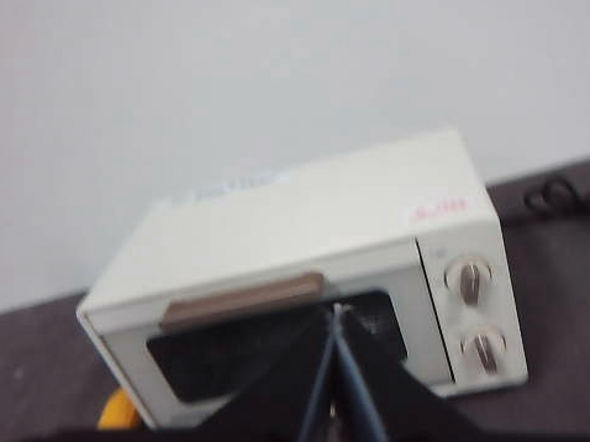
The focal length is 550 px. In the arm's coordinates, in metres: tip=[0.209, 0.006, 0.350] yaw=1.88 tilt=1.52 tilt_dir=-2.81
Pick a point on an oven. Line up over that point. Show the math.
Oven: at (306, 254)
Where the gripper would land: below the image
Gap right in the image ~ -0.058 m
Gap up in the image ~ 0.280 m
Image right, in the arm's axes = (cos(yaw), sin(yaw)) = (cos(1.88), sin(1.88)) = (-0.304, 0.953)
Image up, in the arm's axes = (-sin(yaw), cos(yaw)) = (-0.953, -0.304)
Move = gap right * image right + gap up * image up = -0.058 * (-0.304, 0.953) + 0.280 * (-0.953, -0.304) = (-0.249, -0.140) m
New position = tip + move = (0.209, 0.006) + (-0.249, -0.140) = (-0.040, -0.134) m
Length of the move = sqrt((-0.249)**2 + (-0.140)**2) = 0.286 m
Lined up already (within 0.02 m)? 0.286 >= 0.02, so no
